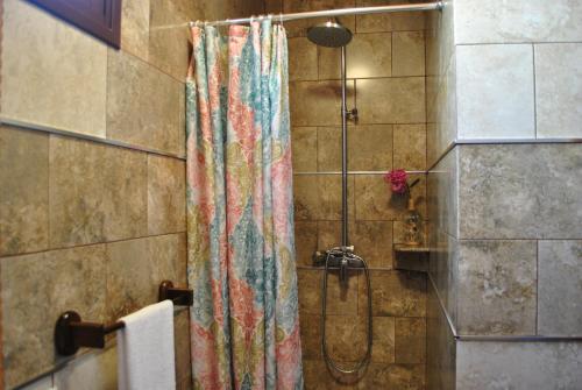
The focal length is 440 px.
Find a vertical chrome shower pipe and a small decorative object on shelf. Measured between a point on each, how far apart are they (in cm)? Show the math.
Vertical chrome shower pipe: at (343, 151), depth ≈ 214.2 cm
Small decorative object on shelf: at (411, 210), depth ≈ 210.4 cm
Offset across the image ≈ 42.5 cm
Depth offset = 214.2 − 210.4 = 3.8 cm
Straight-line distance = √(offset across the image² + depth offset²) = √(42.5² + 3.8²) = 42.7 cm
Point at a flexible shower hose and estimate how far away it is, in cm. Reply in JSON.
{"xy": [325, 316], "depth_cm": 216.8}
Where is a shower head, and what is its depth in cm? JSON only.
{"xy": [329, 34], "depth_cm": 181.3}
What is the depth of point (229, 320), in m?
1.583
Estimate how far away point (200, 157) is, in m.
1.608
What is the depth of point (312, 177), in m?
2.214
